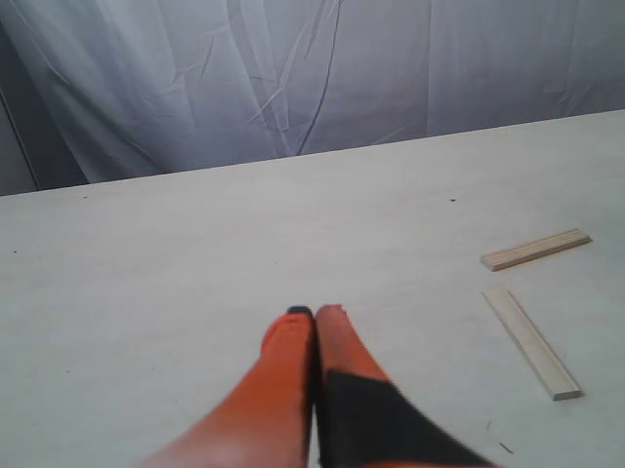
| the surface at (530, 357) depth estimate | 34.3 centimeters |
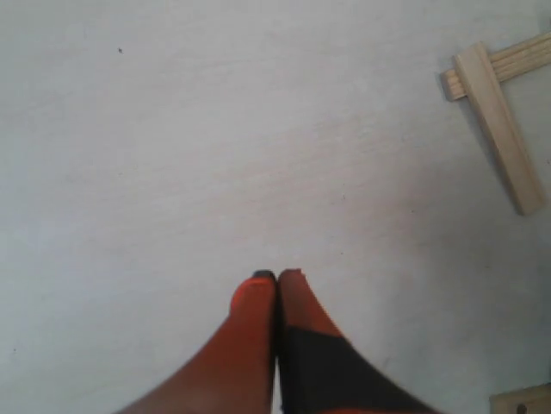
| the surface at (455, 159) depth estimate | 26.5 centimeters |
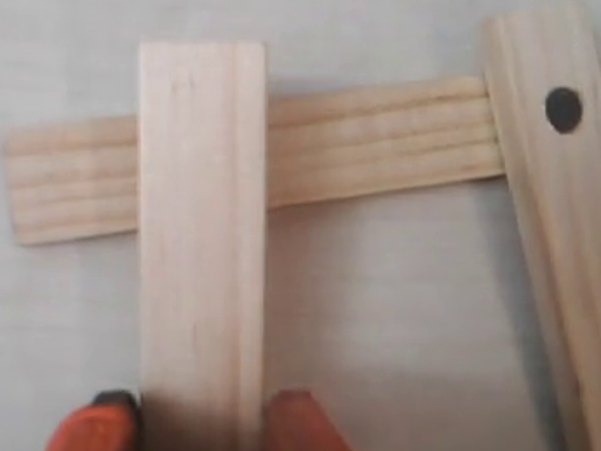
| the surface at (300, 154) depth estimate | 14.0 centimeters |
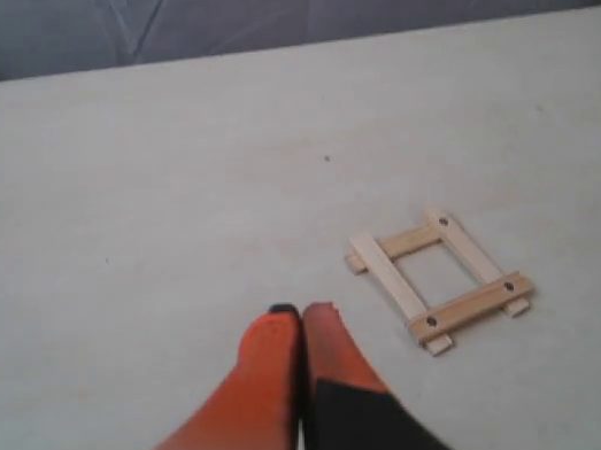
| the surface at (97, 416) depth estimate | 36.9 centimeters |
